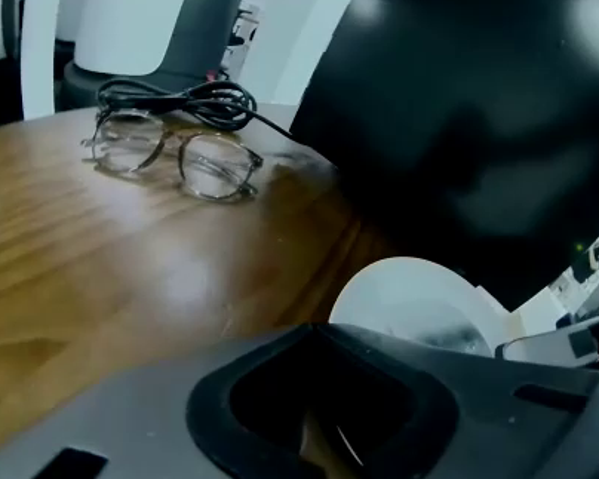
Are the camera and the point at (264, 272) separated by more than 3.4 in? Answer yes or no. yes
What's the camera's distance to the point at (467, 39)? around 0.127 m
